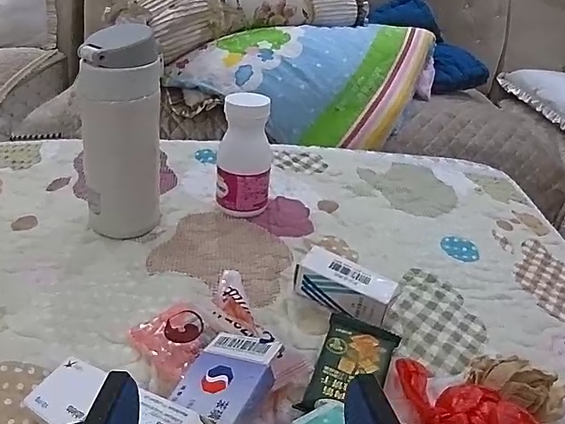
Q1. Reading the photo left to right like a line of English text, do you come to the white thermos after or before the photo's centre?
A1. before

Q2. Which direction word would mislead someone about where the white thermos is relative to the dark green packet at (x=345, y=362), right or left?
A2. right

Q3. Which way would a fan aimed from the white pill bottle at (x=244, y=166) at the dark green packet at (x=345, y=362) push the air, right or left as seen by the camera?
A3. right

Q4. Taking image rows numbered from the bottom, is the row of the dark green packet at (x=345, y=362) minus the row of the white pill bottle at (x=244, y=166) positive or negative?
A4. negative

